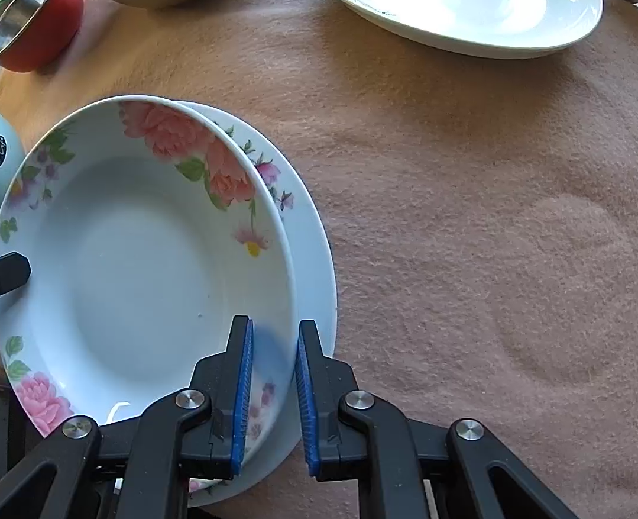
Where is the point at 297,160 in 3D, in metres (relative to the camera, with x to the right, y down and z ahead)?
(-0.009, -0.046, 0.167)

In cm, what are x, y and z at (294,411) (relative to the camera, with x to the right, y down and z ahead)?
(-0.8, 5.5, 12.3)

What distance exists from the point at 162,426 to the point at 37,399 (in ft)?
0.47

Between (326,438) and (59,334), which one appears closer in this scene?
(326,438)

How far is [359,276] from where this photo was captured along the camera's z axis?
15.4 centimetres

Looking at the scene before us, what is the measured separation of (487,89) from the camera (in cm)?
15.2

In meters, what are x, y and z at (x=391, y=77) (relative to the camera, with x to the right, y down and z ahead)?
(0.038, -0.088, 0.161)

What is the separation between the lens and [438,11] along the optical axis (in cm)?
16.2

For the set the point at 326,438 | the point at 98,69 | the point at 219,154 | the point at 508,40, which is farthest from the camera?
the point at 98,69

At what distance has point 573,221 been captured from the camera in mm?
139

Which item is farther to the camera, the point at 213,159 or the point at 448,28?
the point at 448,28

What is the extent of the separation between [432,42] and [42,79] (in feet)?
1.04

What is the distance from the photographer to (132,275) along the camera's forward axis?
0.16 metres

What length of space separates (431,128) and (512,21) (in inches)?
3.66

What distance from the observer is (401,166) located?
6.16 inches

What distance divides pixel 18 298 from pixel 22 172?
7.1 centimetres

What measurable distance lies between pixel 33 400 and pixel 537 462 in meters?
0.25

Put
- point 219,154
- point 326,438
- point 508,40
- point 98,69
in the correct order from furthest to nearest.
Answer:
point 98,69
point 508,40
point 219,154
point 326,438

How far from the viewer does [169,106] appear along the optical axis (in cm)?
12.4

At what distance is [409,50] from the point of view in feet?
0.53

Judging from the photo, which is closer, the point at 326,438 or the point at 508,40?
the point at 326,438

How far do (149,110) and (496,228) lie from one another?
156 millimetres

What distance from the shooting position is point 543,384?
0.439ft
